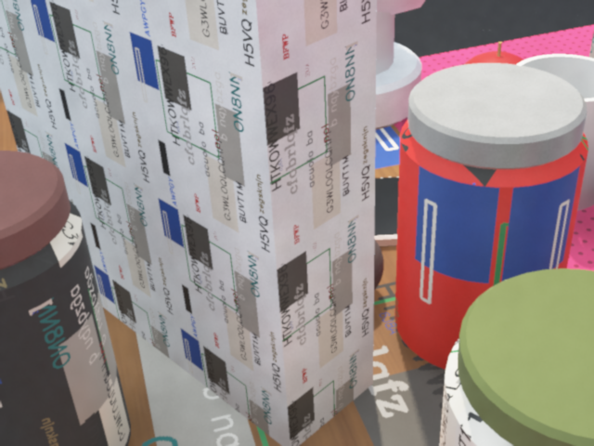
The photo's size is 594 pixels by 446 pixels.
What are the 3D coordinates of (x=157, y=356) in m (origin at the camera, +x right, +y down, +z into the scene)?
(-0.072, 0.069, 0.419)

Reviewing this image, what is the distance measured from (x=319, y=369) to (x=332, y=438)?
0.126ft

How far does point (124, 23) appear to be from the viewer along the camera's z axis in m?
0.305

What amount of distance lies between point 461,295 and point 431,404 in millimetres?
58

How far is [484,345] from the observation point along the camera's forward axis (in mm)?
262

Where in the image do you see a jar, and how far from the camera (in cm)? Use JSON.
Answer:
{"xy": [482, 191], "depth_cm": 33.1}

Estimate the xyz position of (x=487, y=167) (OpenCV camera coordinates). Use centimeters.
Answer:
(7.7, -2.2, 32.8)

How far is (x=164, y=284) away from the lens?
381 millimetres

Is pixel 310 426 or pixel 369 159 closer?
pixel 369 159

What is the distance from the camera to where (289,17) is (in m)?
0.258

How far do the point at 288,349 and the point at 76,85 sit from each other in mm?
147

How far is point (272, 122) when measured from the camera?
0.271 m

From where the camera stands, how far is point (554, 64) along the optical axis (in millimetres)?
522

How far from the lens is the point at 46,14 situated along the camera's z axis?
34.6 cm

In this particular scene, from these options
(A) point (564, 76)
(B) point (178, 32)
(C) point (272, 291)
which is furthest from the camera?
(A) point (564, 76)

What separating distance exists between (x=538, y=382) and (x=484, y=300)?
0.040 metres

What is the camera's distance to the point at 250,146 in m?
0.281

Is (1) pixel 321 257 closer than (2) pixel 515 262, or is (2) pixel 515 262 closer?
(1) pixel 321 257
